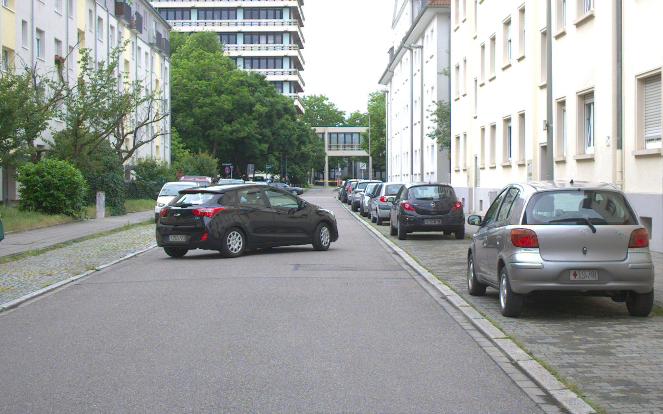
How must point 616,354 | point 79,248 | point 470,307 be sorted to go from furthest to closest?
point 79,248, point 470,307, point 616,354

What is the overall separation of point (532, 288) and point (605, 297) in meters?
1.03

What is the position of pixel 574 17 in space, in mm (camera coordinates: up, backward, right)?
(4564, -29245, 6065)

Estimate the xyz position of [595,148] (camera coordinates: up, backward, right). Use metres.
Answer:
(1.24, -26.92, 6.06)

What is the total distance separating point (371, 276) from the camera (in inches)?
726

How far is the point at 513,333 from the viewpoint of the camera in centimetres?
1191

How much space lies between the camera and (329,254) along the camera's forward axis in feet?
77.6

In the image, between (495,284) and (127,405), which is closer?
(127,405)

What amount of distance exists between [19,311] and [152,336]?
3.63 metres

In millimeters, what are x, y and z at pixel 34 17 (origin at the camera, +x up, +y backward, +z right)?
(8322, -53291, -13277)

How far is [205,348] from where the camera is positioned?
10667mm

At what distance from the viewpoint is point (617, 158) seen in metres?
24.1

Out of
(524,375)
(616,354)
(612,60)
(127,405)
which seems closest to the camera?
(127,405)

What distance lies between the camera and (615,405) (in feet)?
26.6

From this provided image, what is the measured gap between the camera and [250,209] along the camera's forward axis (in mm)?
23220

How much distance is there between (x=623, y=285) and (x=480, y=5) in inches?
1423

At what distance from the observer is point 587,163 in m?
27.0

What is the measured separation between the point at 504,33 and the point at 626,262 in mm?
29328

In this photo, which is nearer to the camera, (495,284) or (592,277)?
(592,277)

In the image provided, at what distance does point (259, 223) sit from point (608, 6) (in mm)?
8755

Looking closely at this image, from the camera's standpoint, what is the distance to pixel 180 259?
23.1 meters

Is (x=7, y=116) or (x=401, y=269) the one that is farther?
(x=7, y=116)

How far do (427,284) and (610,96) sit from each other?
368 inches
